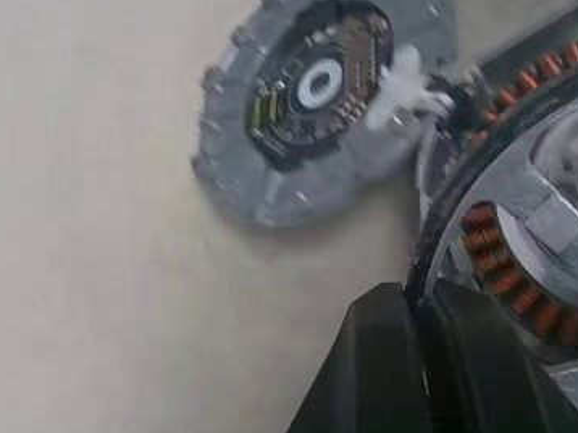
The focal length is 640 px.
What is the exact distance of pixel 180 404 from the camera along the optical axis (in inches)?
7.51

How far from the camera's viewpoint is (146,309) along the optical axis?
0.205 m

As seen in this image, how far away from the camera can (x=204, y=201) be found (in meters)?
0.205

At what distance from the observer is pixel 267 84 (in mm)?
195

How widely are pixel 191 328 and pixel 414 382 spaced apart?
0.443ft

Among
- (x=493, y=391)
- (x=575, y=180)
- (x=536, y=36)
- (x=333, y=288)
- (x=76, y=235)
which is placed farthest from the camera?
(x=76, y=235)

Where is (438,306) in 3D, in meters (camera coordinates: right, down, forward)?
(0.019, 0.012, 0.081)

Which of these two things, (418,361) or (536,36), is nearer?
(418,361)

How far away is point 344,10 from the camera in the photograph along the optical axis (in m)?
0.184

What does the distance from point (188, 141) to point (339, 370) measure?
153 millimetres

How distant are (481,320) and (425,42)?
10.0 cm

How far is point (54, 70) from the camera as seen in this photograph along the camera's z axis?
253mm

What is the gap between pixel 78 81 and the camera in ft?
0.804

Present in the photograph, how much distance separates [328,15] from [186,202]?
0.239ft

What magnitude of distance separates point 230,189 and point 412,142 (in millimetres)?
56

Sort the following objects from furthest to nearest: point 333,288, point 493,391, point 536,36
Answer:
point 333,288 > point 536,36 > point 493,391

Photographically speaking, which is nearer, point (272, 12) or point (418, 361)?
point (418, 361)

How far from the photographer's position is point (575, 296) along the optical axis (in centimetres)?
11.9

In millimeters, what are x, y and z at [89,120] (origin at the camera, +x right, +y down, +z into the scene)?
(-71, -34, 237)

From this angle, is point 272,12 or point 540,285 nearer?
point 540,285

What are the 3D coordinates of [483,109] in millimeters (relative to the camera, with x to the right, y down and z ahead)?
(46, -25, 147)

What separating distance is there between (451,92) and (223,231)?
3.32 inches

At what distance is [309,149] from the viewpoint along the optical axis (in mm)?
173
